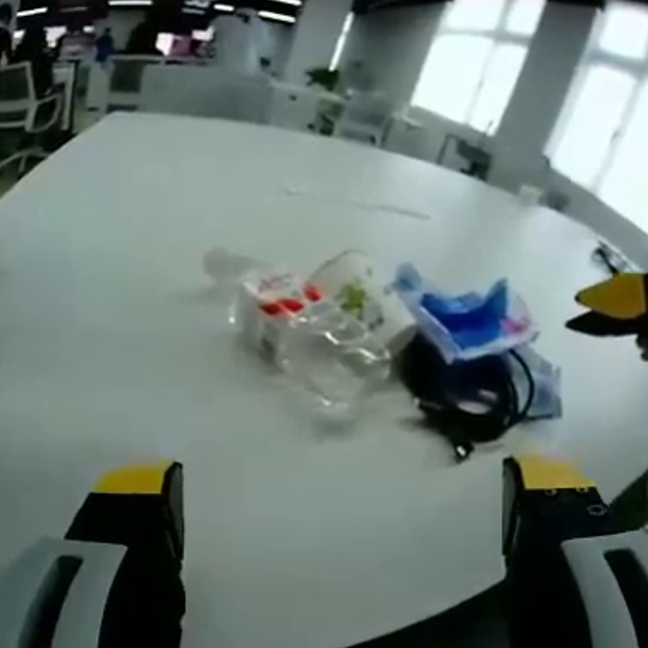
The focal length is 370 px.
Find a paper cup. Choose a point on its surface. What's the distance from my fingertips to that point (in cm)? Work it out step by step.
Where the fingertips would meet: at (323, 451), depth ≈ 12.4 cm
Paper cup: at (351, 281), depth ≈ 28.3 cm
Forward = object depth - fingertip depth = 28.3 - 12.4 = 15.9 cm
Right of the fingertips ≈ 1.9 cm
Down from the fingertips ≈ -7.3 cm
Straight-line distance = √(forward² + right² + down²) = √(15.9² + 1.9² + (-7.3)²) = 17.6 cm
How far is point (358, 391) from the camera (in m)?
0.27
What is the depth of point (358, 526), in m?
0.18
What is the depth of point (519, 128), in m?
2.70
